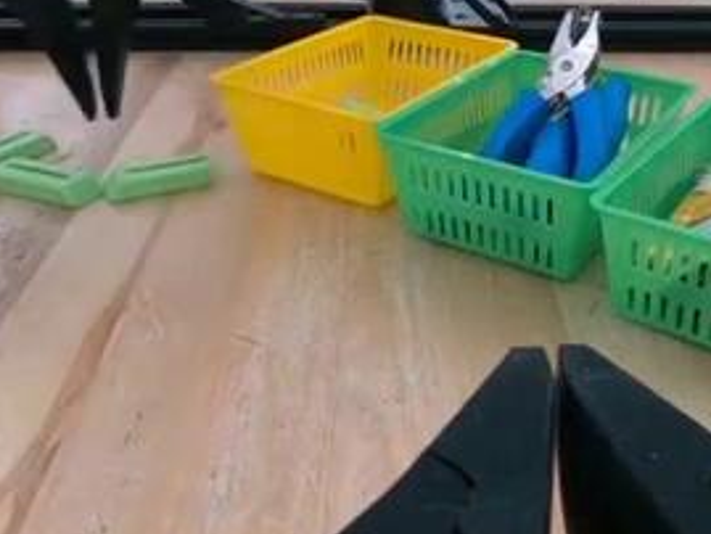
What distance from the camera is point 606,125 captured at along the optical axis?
418 mm

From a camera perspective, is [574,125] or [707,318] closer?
[707,318]

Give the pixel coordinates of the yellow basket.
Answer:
(352,96)

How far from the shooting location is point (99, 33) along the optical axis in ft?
1.387

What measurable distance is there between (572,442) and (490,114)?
406 mm

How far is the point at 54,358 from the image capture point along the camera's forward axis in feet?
1.166

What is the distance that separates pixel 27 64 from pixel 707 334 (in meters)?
0.545

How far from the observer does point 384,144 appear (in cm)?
39.6

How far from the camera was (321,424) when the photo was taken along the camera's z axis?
0.312m

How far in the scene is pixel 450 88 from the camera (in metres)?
0.441

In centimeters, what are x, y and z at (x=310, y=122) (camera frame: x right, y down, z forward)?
(-2.1, -7.3, 43.7)

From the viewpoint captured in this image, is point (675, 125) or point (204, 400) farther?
point (675, 125)

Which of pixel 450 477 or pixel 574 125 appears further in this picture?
pixel 574 125

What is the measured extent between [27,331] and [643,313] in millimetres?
254

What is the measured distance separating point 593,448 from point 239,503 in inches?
8.59

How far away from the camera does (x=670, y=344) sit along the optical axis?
339mm

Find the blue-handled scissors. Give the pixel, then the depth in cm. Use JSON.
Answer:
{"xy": [559, 120], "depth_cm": 40.2}

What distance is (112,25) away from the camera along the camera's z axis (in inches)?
16.49

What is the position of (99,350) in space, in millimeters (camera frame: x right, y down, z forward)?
(-100, 33, 357)
